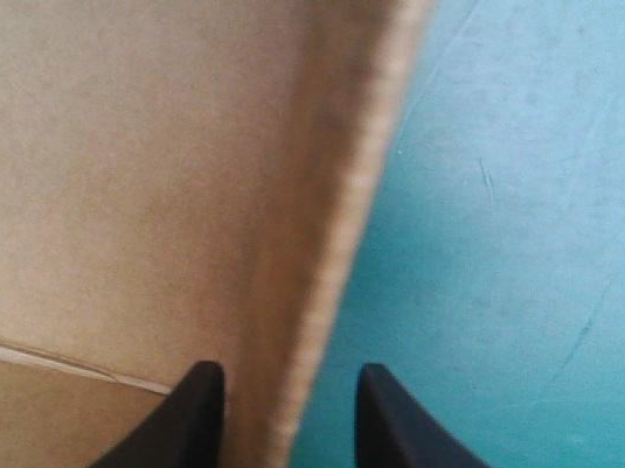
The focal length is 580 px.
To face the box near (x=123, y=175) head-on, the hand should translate 4.7 centimetres left and 3.6 centimetres up.
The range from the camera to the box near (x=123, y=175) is 16.5 centimetres.
